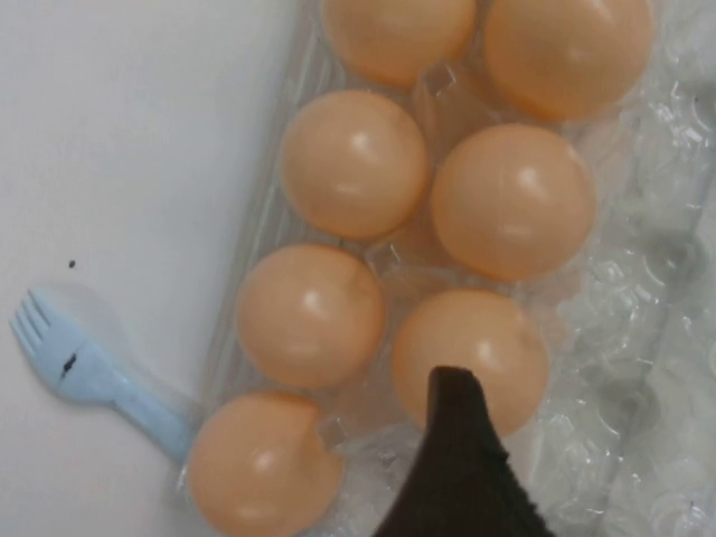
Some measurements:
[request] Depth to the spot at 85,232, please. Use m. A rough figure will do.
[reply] 0.27
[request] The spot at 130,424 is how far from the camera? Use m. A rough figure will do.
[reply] 0.26
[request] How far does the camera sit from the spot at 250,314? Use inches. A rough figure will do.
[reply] 8
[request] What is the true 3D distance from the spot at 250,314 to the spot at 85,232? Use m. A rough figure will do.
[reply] 0.11
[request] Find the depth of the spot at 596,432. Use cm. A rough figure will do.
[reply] 21
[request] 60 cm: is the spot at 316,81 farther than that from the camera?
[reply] No
